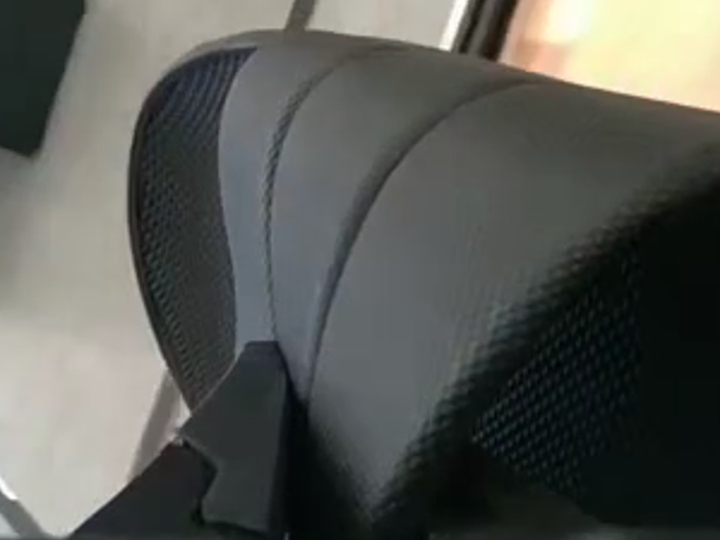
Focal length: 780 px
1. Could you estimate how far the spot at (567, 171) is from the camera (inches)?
3.1
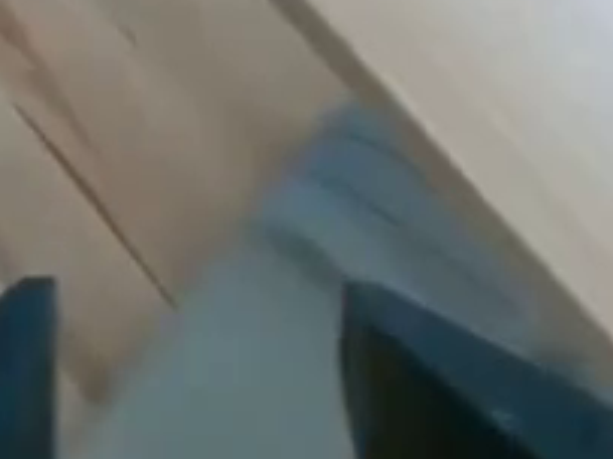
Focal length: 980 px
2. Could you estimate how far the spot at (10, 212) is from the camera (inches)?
13.4
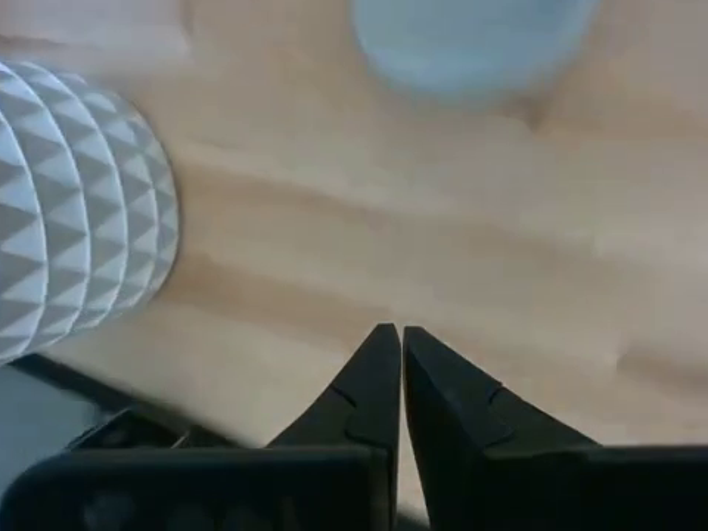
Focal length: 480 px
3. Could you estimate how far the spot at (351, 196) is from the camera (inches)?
7.6
